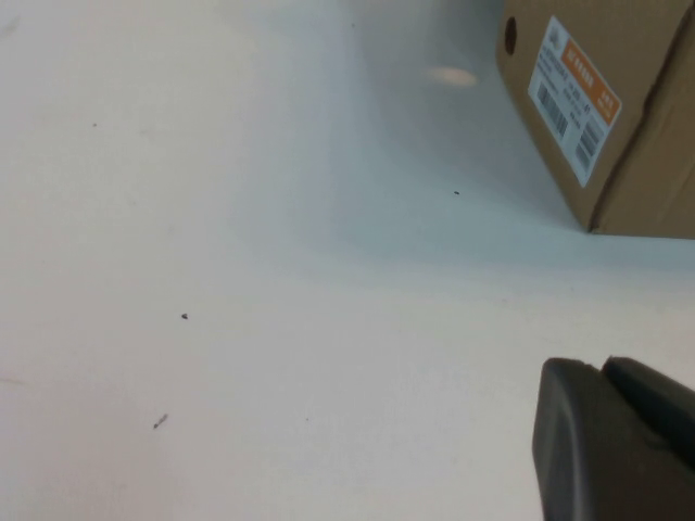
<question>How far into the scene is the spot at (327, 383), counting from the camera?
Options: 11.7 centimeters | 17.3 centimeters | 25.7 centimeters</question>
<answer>25.7 centimeters</answer>
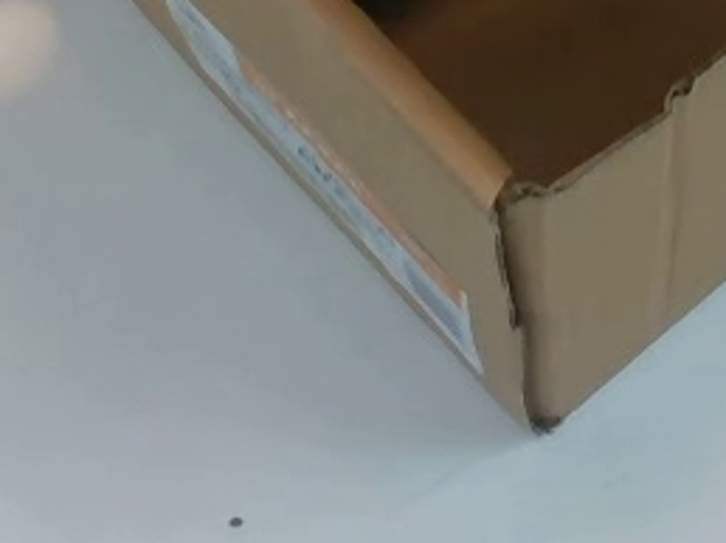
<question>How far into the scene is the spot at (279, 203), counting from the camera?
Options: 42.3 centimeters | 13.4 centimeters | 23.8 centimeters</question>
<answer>42.3 centimeters</answer>
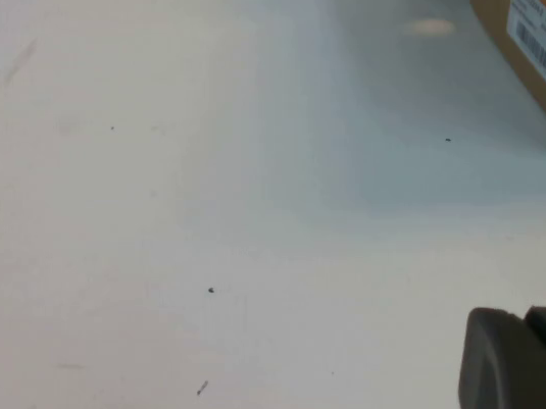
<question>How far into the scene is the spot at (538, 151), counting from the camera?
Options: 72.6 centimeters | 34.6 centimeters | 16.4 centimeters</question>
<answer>34.6 centimeters</answer>
